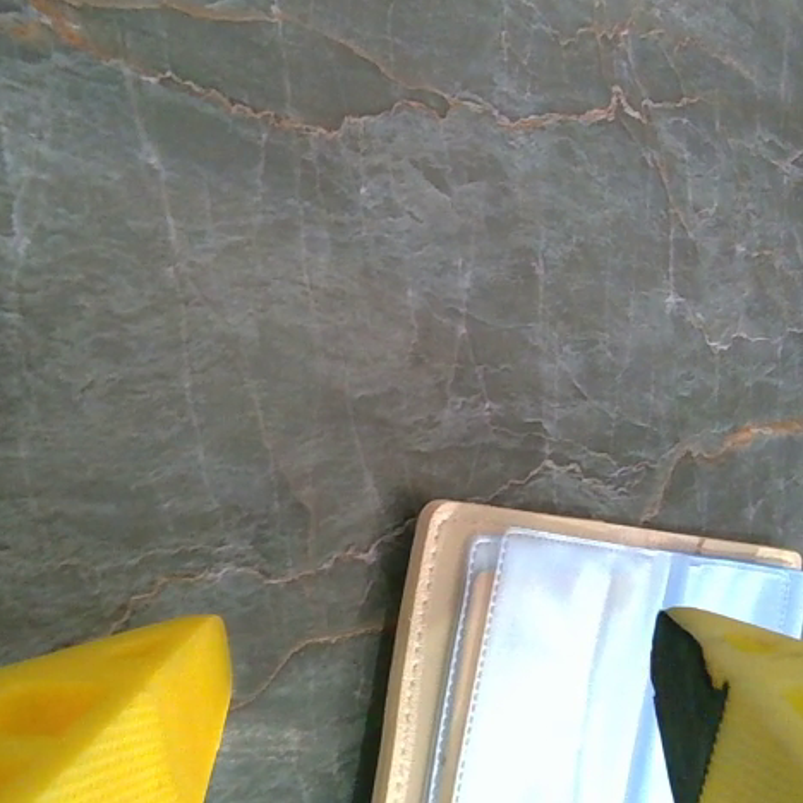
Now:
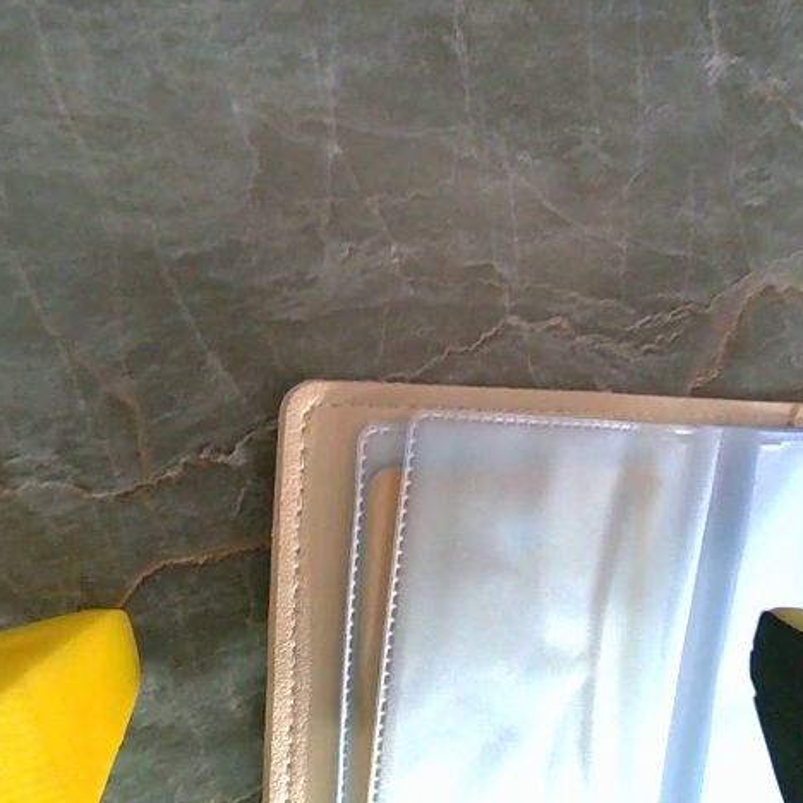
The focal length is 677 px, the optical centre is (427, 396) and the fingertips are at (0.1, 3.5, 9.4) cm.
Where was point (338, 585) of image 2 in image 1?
[441, 663]
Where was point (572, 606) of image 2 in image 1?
[579, 681]
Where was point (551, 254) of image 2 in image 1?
[575, 418]
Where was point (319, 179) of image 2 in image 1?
[451, 350]
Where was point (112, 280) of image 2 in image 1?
[314, 409]
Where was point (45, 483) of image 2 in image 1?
[239, 568]
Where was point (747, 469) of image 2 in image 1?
[682, 583]
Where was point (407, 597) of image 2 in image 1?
[486, 674]
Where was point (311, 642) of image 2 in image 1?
[418, 710]
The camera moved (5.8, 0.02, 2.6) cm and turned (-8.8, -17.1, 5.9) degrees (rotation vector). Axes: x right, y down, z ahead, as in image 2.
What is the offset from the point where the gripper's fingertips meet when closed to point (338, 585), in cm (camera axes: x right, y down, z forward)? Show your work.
Match in image 1: (441, 663)
Lens distortion: small
Without the rotation = (441, 663) rotated by (8.8, 17.1, -5.9) degrees = (668, 547)
Shift in x = 668 - 338 = 330 px
Pixels from centre = 668 - 427 = 241 px
Depth = (focal length · move right - pixels from centre · move ahead) / shift = (677 · 5.8 - 241 · 2.6) / 330 = (3926.6 - 626.6) / 330 = 3300 / 330 = 10.0 cm
Right of the camera = (x - centre x) · depth / focal length = (338 - 427) · 10.0 / 677 = -1.3 cm
Down from the camera = (y - centre y) · depth / focal length = (585 - 396) · 10.0 / 677 = 2.8 cm
From the fingertips = (right, down, depth) - fingertips = (-1.3, 2.8, 10.0) - (0.1, 3.5, 9.4) = (-1.4, -0.7, 0.6) cm
Between the fingers? maybe
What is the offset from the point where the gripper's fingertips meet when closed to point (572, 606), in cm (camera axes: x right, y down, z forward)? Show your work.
Match in image 1: (579, 681)
Lens distortion: small
Without the rotation = (579, 681) rotated by (8.8, 17.1, -5.9) degrees = (826, 563)
Shift in x = 826 - 572 = 254 px
Pixels from centre = 826 - 427 = 399 px
Depth = (focal length · move right - pixels from centre · move ahead) / shift = (677 · 5.8 - 399 · 2.6) / 254 = (3926.6 - 1037.4) / 254 = 2889.2 / 254 = 11.4 cm
Right of the camera = (x - centre x) · depth / focal length = (572 - 427) · 11.4 / 677 = 2.4 cm
Down from the camera = (y - centre y) · depth / focal length = (606 - 396) · 11.4 / 677 = 3.5 cm
From the fingertips = (right, down, depth) - fingertips = (2.4, 3.5, 11.4) - (0.1, 3.5, 9.4) = (2.3, 0.0, 2.0) cm
Between the fingers? no
